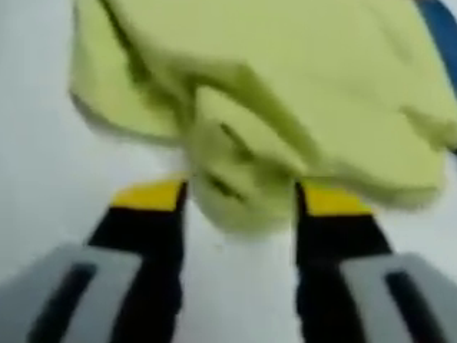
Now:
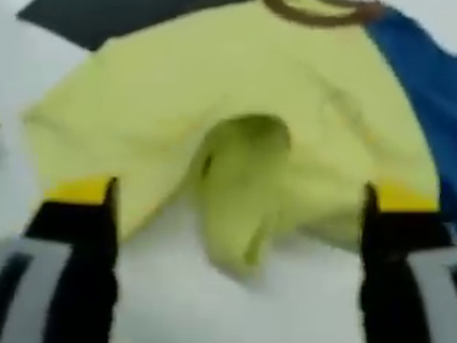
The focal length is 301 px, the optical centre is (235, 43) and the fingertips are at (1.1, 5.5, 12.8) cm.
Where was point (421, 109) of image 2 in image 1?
[452, 75]
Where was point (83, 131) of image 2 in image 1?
out of view
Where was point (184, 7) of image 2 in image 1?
out of view
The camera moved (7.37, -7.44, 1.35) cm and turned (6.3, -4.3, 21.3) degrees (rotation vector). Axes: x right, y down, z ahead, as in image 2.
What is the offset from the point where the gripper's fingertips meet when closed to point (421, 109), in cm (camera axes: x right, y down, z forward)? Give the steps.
Match in image 1: (452, 75)
Lens distortion: too large to triangulate
Depth: about 19.3 cm
Right of the camera: about 14.1 cm
Down from the camera: about 5.0 cm
Offset = (right, down, depth) - fingertips = (14.1, 5.0, 19.3) - (1.1, 5.5, 12.8) = (13.0, -0.5, 6.5) cm
Between the fingers? no
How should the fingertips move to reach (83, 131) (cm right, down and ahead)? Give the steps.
Match in image 1: out of view, so can't triangulate
Depth: about 22.2 cm
Right of the camera: about -12.7 cm
Down from the camera: about 7.4 cm
Offset = (right, down, depth) - fingertips = (-12.7, 7.4, 22.2) - (1.1, 5.5, 12.8) = (-13.8, 1.9, 9.4) cm
Between the fingers? no
